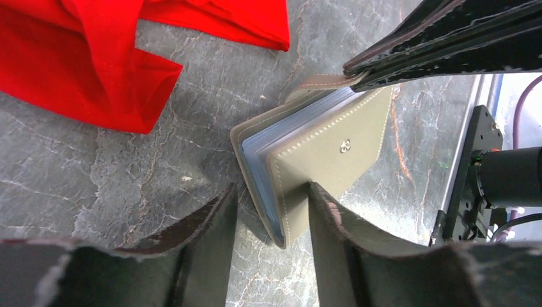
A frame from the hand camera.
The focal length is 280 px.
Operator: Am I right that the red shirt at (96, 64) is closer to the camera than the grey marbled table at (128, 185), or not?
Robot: yes
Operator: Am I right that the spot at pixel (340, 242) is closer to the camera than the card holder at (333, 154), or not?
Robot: yes
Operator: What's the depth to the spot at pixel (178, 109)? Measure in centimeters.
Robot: 15.2cm
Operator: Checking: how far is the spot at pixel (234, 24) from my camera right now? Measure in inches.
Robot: 6.6in
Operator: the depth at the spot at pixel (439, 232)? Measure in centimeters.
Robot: 27.9cm
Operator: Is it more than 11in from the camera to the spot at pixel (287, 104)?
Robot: no
